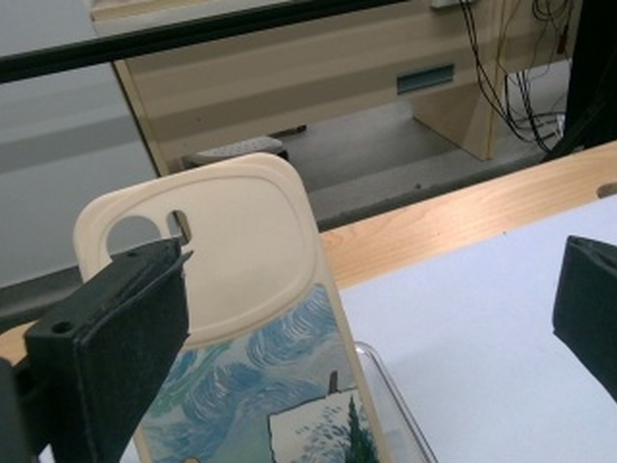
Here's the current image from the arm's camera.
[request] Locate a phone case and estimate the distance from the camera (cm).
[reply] <243, 319>, 14.7 cm
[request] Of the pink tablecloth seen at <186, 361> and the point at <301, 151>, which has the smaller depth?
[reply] No pink tablecloth in view, so I can't say.
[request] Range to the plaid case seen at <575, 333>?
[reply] I can't see the plaid case here.
